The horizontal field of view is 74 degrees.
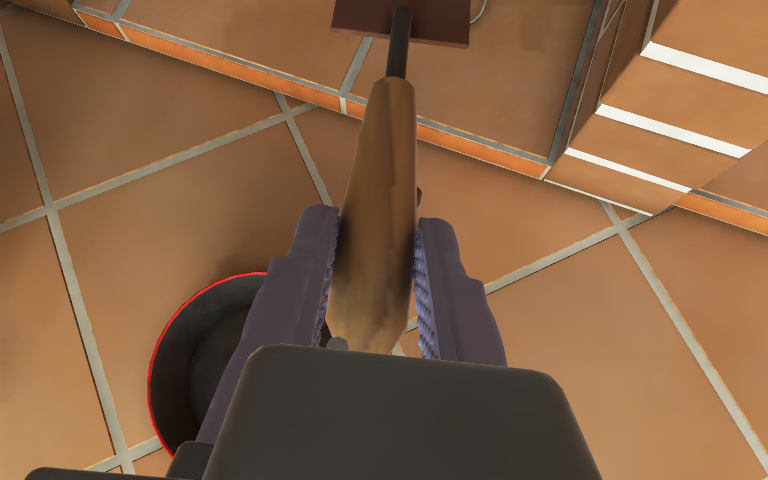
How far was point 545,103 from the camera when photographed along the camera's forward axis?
1.623 ft

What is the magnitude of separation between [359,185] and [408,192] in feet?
0.052

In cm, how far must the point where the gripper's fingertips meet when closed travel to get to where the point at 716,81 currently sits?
27.4

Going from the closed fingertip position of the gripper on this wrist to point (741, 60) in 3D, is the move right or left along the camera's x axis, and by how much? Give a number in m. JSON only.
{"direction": "right", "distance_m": 0.208}

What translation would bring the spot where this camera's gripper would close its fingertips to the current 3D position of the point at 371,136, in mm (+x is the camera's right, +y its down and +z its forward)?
(-2, -33, 4)

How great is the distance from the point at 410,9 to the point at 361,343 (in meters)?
0.156

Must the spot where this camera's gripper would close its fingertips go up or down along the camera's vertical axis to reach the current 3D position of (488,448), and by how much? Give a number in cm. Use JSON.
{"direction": "down", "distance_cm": 1.8}

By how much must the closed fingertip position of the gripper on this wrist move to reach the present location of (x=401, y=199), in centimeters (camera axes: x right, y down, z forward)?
(0.8, -1.1, -0.8)

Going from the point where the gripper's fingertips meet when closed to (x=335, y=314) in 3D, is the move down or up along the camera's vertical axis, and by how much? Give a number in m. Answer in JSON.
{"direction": "down", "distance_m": 0.023}

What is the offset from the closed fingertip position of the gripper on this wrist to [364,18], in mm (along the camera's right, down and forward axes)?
(-6, -94, 54)

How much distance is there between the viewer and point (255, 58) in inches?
19.91

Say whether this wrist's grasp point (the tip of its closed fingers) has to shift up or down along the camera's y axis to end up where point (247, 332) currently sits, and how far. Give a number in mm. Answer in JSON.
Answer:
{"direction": "down", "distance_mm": 20}

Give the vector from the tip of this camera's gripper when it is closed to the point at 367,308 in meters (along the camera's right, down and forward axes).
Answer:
(-0.002, 0.021, -0.026)

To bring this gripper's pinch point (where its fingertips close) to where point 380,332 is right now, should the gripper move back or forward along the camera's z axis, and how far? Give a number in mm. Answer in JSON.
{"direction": "back", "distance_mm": 25}

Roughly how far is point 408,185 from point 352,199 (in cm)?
1.9

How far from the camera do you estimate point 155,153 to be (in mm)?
513

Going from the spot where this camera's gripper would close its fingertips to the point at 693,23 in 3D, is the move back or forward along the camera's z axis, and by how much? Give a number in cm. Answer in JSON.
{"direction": "forward", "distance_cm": 11.6}

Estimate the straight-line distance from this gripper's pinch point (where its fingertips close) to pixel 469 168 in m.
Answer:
0.361

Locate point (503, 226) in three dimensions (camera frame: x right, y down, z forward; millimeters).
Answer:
(115, -13, 495)

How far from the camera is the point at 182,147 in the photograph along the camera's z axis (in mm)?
515
